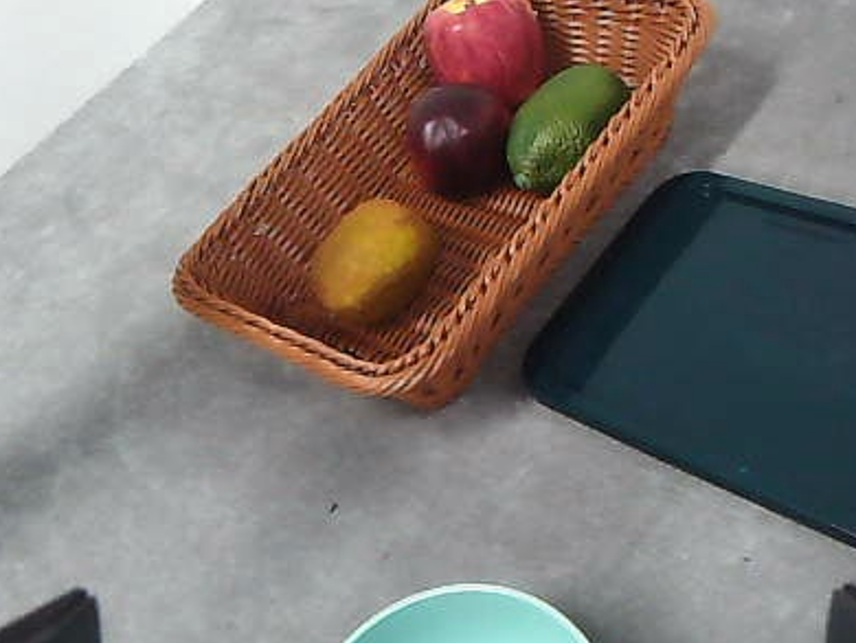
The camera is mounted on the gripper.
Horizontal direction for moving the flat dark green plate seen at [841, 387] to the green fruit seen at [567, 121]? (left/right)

left

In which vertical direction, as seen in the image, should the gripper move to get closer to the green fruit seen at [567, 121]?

up

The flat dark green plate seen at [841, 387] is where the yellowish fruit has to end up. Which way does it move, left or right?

right

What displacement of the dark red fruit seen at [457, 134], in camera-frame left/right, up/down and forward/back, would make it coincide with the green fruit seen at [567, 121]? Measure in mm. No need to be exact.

right by 57 mm / up by 2 mm / back by 18 mm

